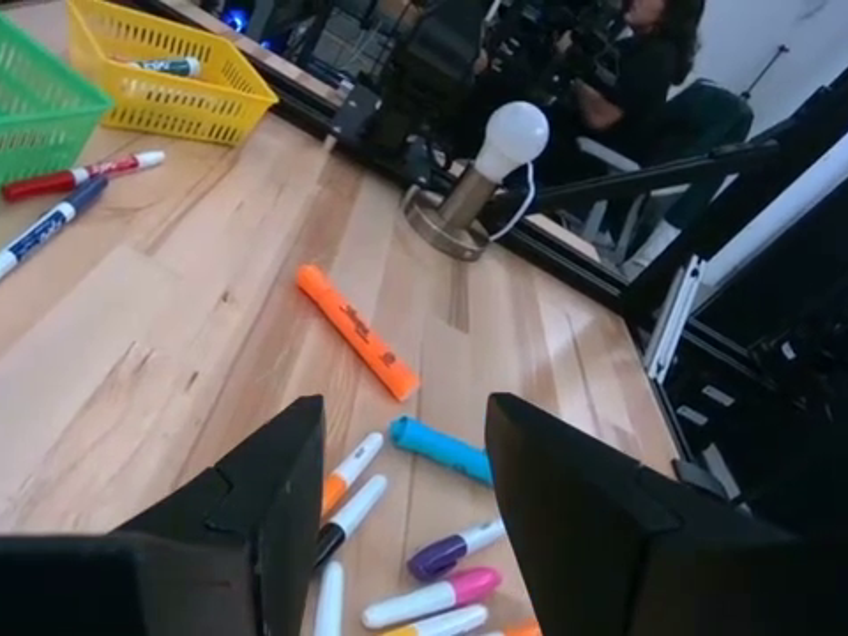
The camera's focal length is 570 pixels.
fingertip-to-blue marker at (37, 239) distance (m): 0.287
